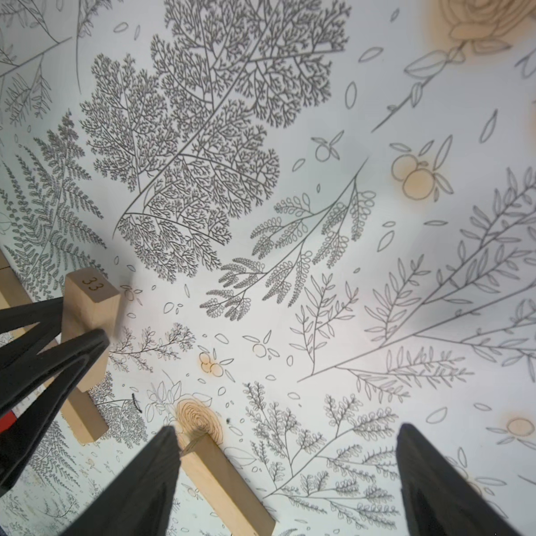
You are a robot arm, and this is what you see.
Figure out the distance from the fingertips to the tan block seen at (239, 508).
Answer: 140 millimetres
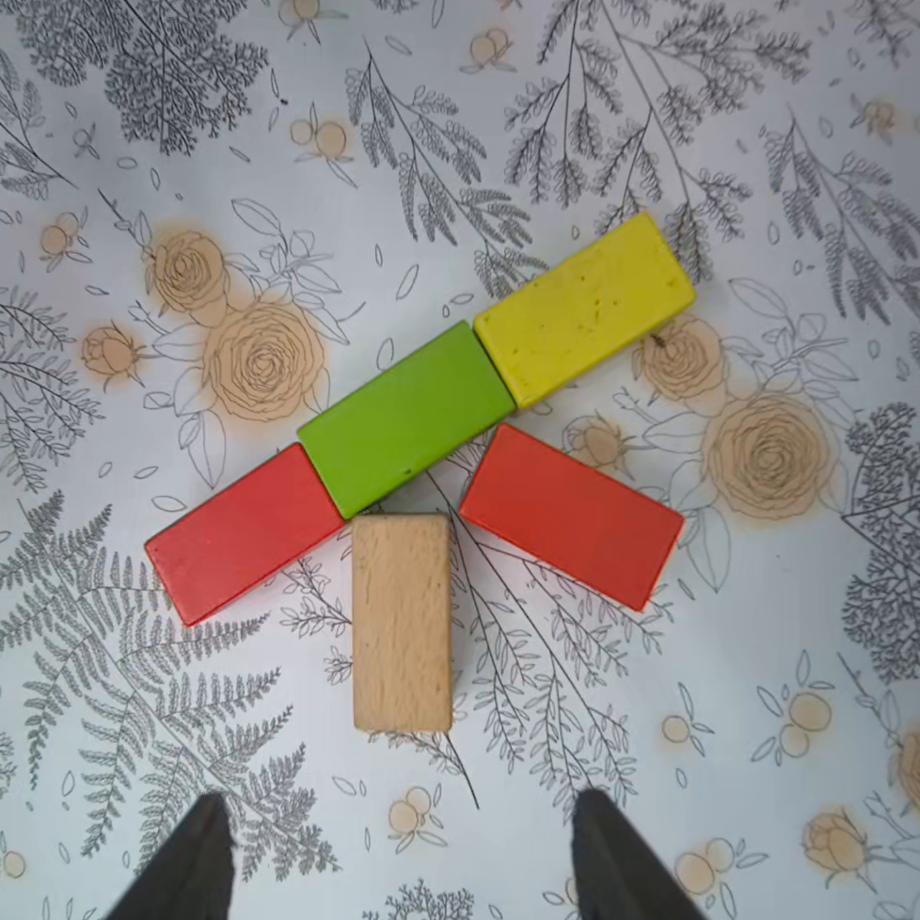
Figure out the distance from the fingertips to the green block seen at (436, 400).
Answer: 117 millimetres
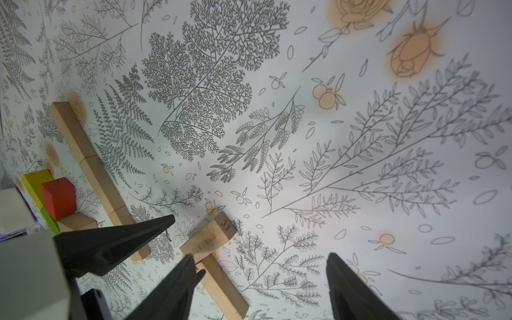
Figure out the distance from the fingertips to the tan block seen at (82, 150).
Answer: 282 millimetres
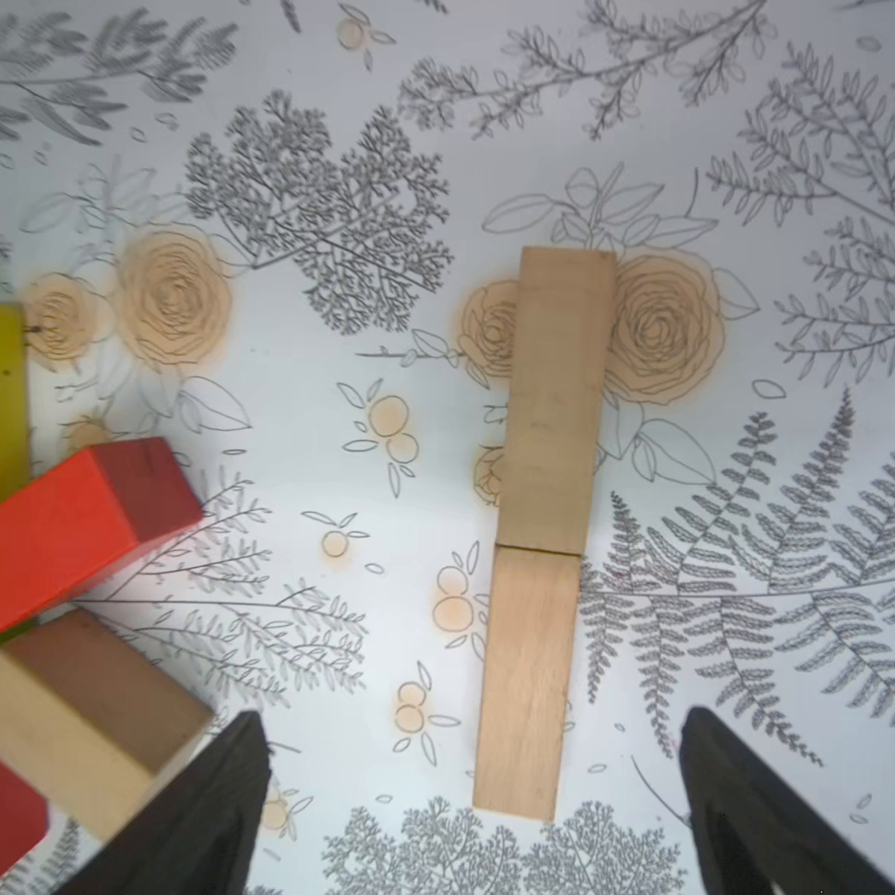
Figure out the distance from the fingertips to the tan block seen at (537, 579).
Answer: 51 millimetres
